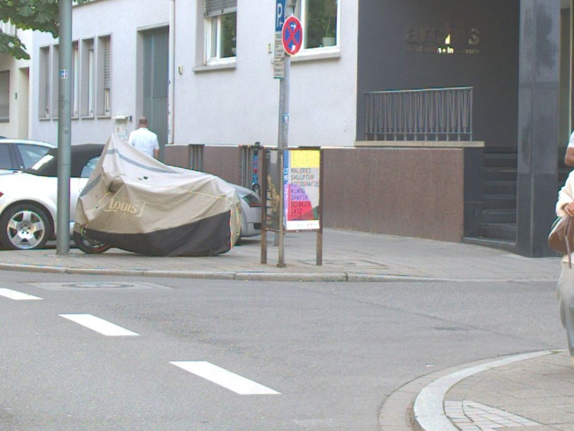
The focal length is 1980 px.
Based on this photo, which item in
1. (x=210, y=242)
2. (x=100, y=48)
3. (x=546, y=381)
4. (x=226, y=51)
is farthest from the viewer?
(x=100, y=48)

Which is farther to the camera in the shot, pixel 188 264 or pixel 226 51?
pixel 226 51

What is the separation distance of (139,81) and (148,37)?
1.20 m

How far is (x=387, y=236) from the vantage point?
26.8 meters

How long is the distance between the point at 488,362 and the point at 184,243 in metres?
9.95

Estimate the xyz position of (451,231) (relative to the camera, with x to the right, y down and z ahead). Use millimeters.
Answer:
(2125, 206, 25635)

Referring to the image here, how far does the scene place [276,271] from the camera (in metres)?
20.5

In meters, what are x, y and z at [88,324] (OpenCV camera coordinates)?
(-1.47, 0.80, 14.66)

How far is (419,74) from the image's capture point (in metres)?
28.4

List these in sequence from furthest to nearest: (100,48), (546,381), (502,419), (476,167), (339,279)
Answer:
(100,48), (476,167), (339,279), (546,381), (502,419)

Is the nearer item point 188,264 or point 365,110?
point 188,264

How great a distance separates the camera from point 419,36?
28.4 m

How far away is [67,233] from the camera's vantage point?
24.8 metres

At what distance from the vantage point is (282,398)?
11.2 metres

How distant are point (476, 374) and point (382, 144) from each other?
15.5m

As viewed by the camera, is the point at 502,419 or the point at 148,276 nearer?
the point at 502,419

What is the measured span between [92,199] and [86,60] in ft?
66.4

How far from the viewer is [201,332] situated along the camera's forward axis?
570 inches

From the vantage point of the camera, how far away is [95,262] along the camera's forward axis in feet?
71.4

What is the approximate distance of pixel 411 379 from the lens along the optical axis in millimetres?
12116

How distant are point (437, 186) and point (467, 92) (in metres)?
3.01

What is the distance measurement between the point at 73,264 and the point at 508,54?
31.4ft

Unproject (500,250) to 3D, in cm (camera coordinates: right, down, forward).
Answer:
(256, 42, 2387)
